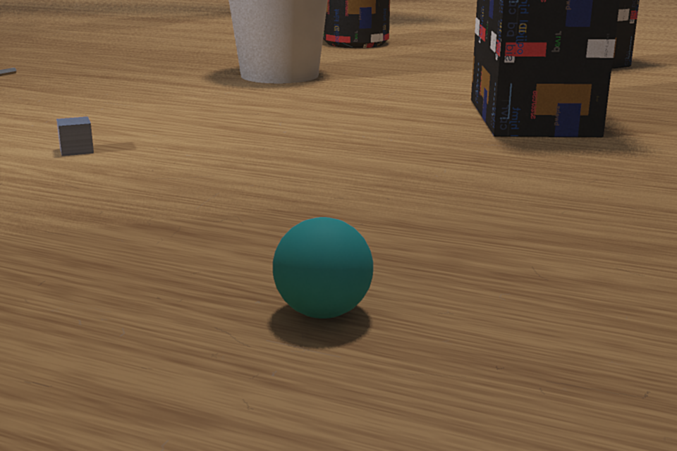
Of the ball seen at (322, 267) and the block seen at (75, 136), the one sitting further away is the block.
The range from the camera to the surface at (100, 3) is 113.7 cm.
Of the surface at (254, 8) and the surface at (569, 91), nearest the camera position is the surface at (569, 91).
